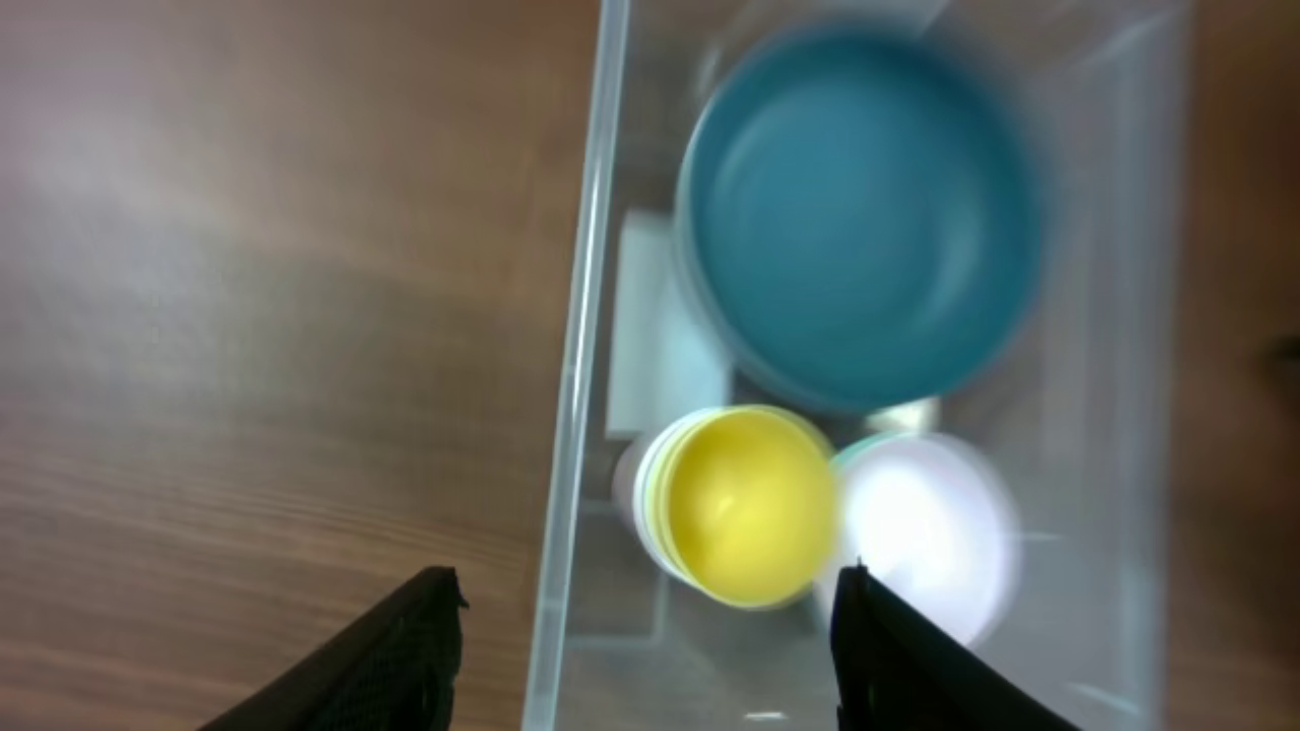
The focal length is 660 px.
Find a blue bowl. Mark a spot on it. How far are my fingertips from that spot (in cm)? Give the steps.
Where the fingertips would meet: pixel (644, 599), depth: about 9.5 cm
Blue bowl: pixel (860, 206), depth: about 37.1 cm
Ahead = object depth - fingertip depth = 37.1 - 9.5 = 27.6 cm
Right of the fingertips: about 11.9 cm
Down from the fingertips: about -12.4 cm
Total distance = sqrt(ahead^2 + right^2 + down^2) = sqrt(27.6^2 + 11.9^2 + (-12.4)^2) = 32.5 cm
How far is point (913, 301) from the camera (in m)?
0.372
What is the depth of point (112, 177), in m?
0.312
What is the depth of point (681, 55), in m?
0.392
